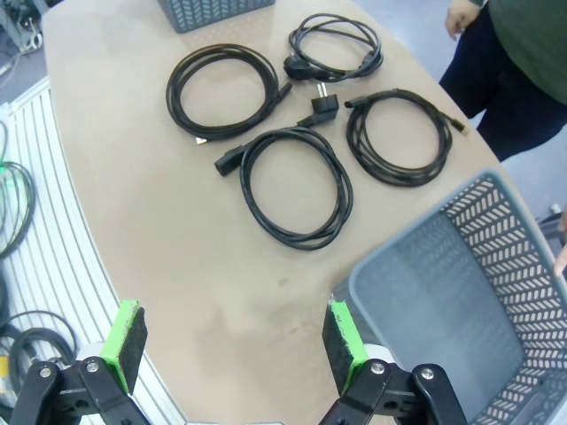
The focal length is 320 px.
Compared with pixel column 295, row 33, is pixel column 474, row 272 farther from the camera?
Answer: nope
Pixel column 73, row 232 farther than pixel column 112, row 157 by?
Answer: ~10.9 centimeters
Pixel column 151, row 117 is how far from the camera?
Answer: ~43.5 centimeters
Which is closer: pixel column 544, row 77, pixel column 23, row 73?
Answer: pixel column 544, row 77
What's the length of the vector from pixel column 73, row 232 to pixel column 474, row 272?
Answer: ~68.1 centimeters
